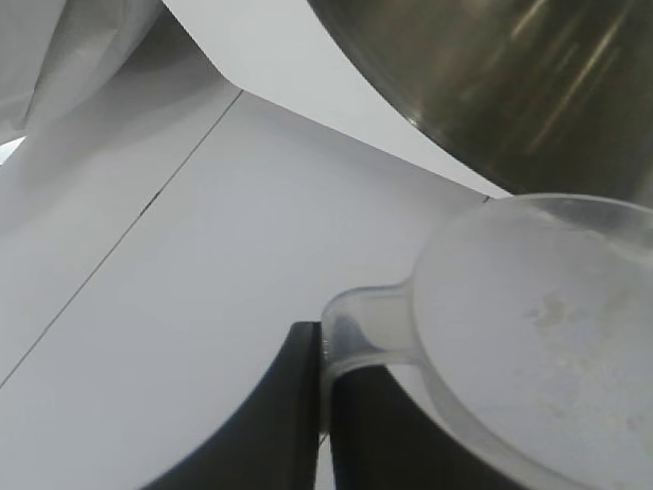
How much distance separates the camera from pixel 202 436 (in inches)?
20.92

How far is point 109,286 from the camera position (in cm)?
65.7

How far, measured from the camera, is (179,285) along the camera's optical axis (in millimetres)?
624

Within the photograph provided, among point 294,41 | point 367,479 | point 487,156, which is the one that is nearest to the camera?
point 367,479

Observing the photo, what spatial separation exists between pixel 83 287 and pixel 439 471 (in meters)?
0.678

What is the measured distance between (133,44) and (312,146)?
11.63 inches

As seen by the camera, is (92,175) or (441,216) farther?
(92,175)

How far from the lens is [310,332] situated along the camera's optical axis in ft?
0.368

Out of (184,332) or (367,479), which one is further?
(184,332)

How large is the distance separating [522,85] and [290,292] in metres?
0.394

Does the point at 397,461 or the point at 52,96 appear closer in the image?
the point at 397,461

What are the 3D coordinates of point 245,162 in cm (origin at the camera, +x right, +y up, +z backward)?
(-10.0, 10.3, -68.0)

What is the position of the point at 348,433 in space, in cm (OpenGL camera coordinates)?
(0.3, -2.7, -8.1)

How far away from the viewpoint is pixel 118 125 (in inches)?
31.22

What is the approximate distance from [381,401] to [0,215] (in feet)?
2.767

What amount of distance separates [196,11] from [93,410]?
413 mm

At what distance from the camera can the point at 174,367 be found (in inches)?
22.68

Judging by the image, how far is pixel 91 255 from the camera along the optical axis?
690mm

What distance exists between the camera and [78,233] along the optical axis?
2.352ft

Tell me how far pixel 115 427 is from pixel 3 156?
499 millimetres

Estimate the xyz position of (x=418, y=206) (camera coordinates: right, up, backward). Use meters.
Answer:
(0.096, 0.040, -0.571)

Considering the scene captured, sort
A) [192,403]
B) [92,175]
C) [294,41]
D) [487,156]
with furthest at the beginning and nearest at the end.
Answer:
[92,175] > [192,403] > [294,41] > [487,156]

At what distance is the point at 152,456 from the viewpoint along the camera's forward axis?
53.8 cm
